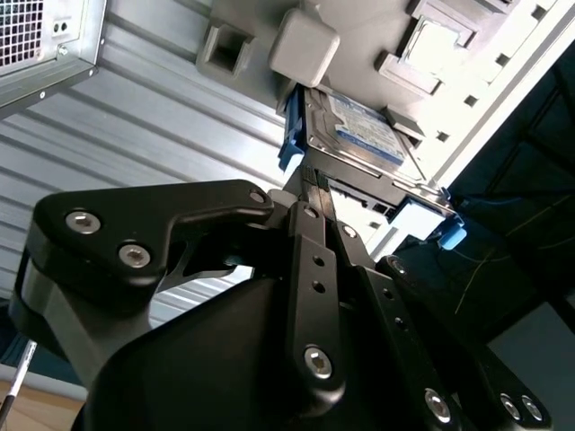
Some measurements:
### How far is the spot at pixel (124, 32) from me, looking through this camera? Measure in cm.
Around 30.2 centimetres

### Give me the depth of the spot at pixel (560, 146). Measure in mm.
Around 1168 millimetres

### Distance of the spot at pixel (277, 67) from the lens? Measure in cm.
Around 17.8 centimetres

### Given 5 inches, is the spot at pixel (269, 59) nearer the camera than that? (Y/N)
N

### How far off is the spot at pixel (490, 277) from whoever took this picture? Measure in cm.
Around 151.0 centimetres

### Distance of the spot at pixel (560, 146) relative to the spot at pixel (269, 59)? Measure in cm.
Around 135.9 centimetres

